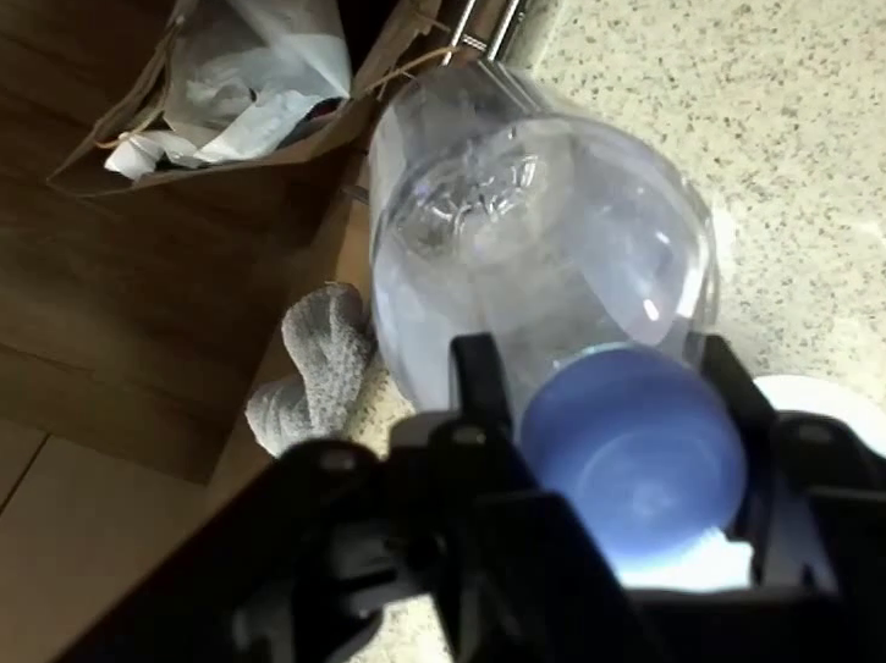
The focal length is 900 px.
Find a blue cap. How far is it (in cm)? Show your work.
Position in the image: (631, 445)
Edge pixels: (568, 366), (707, 531)
Span in pixels = sqrt((707 - 568)^2 + (531 - 366)^2) = 216 px
Real span ≈ 3.3 cm
Depth = focal length * real span / span in pixels = 900 * 3.3 / 216 = 13.8 cm
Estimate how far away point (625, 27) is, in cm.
45.5
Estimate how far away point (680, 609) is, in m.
0.095
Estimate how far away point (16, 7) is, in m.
1.149
